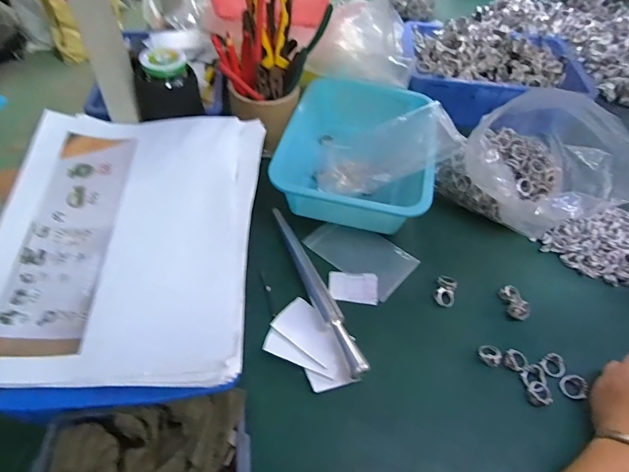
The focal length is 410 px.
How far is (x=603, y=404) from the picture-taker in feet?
1.172

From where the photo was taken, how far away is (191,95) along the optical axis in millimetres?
486

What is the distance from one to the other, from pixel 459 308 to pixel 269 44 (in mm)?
413

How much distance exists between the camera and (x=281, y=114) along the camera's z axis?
56.0 cm

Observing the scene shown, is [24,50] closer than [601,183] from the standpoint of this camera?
No

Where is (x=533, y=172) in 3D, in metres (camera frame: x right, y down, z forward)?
(0.282, -0.081, 0.522)

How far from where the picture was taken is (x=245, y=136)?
459 millimetres

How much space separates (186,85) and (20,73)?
215.5 centimetres

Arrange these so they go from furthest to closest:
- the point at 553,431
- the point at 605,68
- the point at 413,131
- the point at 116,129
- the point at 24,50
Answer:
the point at 24,50, the point at 605,68, the point at 413,131, the point at 116,129, the point at 553,431

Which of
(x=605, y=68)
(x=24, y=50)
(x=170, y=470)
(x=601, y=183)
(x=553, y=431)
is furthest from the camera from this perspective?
(x=24, y=50)

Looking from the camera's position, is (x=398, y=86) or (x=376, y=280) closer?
(x=376, y=280)

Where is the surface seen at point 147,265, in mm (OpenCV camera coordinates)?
(-145, 25, 352)

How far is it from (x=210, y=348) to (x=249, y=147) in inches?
9.20

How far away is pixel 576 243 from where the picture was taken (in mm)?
506

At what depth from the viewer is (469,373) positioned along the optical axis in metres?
0.413

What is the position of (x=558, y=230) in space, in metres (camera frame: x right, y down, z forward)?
(0.310, -0.006, 0.516)

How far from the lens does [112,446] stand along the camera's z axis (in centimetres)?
29.4

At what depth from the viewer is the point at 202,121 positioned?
467 mm

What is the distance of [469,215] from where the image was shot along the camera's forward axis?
1.779 feet

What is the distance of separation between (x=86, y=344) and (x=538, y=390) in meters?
0.406

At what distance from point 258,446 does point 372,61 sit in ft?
1.825

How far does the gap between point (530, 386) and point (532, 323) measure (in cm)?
7.8

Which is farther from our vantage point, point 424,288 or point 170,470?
point 424,288
